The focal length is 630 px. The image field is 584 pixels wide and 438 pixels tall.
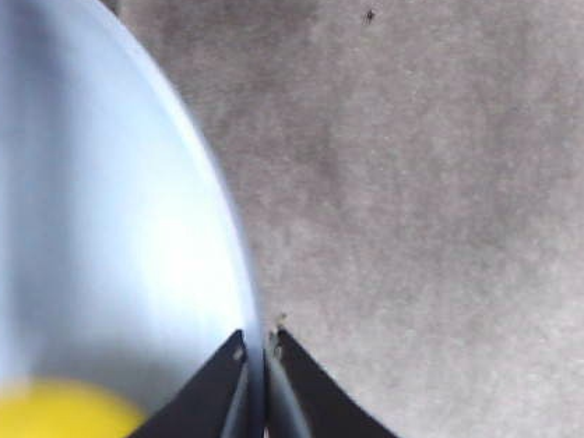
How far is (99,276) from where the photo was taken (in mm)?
168

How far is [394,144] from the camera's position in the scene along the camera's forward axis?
0.243 metres

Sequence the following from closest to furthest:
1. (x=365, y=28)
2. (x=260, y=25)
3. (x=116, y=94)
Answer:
1. (x=116, y=94)
2. (x=365, y=28)
3. (x=260, y=25)

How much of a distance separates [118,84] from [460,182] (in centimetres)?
13.2

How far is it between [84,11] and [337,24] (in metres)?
0.138

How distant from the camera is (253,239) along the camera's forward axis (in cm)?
27.2

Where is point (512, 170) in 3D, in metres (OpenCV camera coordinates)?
(0.076, -0.017, 0.222)

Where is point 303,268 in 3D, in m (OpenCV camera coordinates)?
(0.005, 0.020, 0.259)

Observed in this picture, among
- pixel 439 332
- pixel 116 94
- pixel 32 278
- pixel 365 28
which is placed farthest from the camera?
pixel 365 28

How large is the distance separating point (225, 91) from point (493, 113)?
117 millimetres

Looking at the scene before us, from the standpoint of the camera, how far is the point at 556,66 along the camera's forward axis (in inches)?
8.56

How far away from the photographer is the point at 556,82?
21.7cm

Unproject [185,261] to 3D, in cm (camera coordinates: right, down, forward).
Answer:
(-2.6, 1.0, 15.1)

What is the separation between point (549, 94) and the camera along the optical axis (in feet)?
0.716

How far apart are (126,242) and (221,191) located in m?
0.052

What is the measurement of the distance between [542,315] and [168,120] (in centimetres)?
14.4

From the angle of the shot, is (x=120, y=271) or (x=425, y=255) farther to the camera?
(x=425, y=255)

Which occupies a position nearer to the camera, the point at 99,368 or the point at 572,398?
the point at 99,368

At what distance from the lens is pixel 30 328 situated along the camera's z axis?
0.182m

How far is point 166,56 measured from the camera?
300 mm

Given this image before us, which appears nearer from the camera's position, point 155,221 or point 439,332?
point 155,221

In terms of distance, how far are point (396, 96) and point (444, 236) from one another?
0.057 m

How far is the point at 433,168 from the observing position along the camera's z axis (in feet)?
0.773
